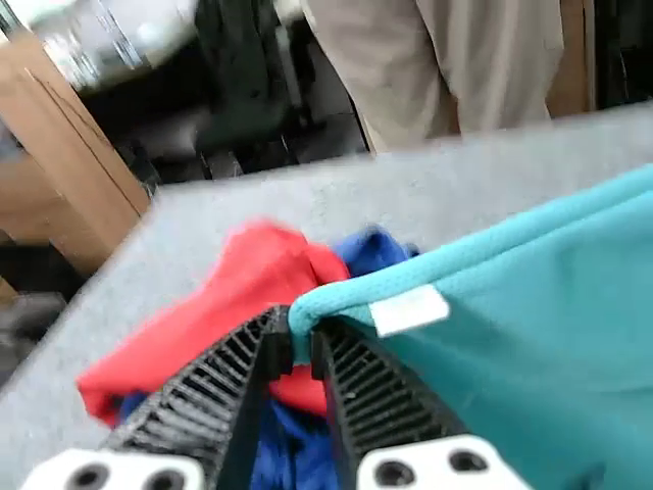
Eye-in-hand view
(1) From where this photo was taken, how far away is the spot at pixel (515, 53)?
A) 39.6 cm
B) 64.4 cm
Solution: B) 64.4 cm
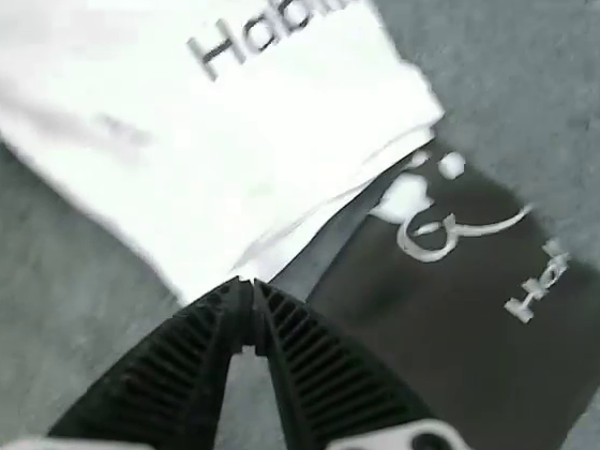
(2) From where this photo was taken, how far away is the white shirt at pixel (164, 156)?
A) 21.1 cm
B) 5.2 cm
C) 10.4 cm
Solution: A) 21.1 cm
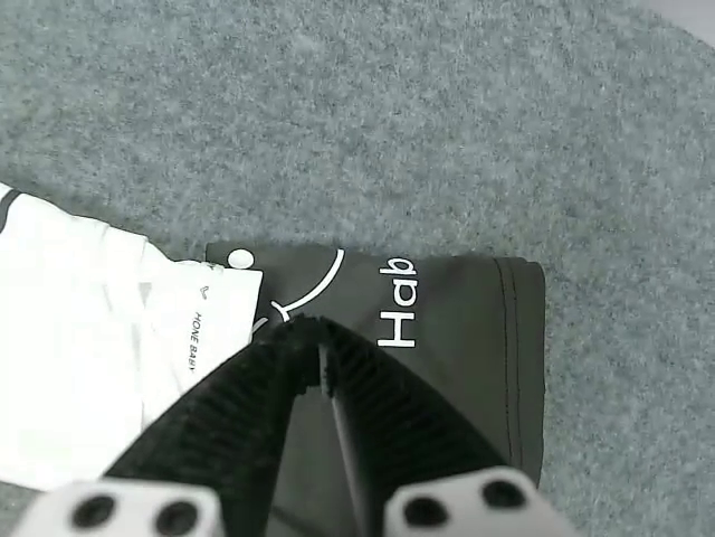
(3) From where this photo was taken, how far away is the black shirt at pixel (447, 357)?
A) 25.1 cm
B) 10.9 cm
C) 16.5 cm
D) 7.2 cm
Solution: A) 25.1 cm
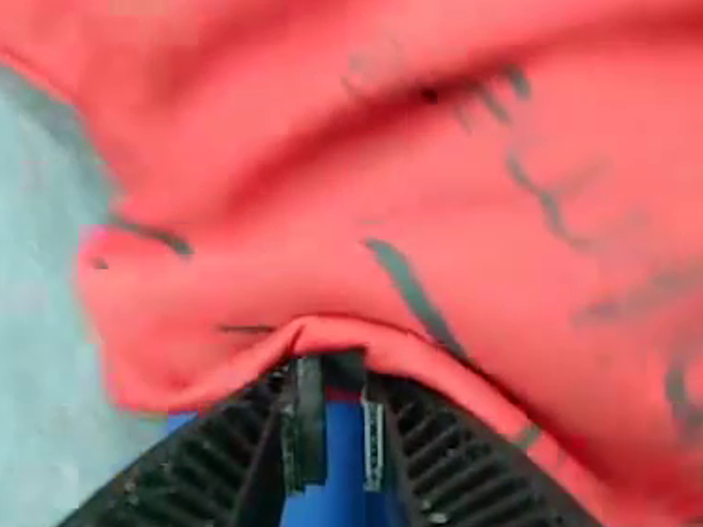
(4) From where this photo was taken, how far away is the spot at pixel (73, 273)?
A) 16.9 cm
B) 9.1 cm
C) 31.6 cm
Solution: A) 16.9 cm
